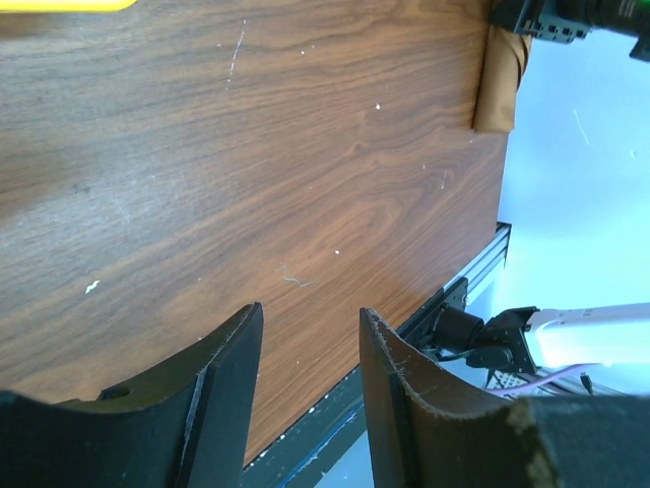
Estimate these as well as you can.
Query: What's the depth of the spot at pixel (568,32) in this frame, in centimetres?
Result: approx. 44.3 cm
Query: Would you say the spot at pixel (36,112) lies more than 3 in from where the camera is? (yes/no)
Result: yes
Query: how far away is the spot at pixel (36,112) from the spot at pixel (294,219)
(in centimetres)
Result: approx. 18.2 cm
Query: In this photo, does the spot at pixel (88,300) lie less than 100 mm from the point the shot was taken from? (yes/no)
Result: no
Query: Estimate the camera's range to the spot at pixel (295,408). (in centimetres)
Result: approx. 39.5 cm
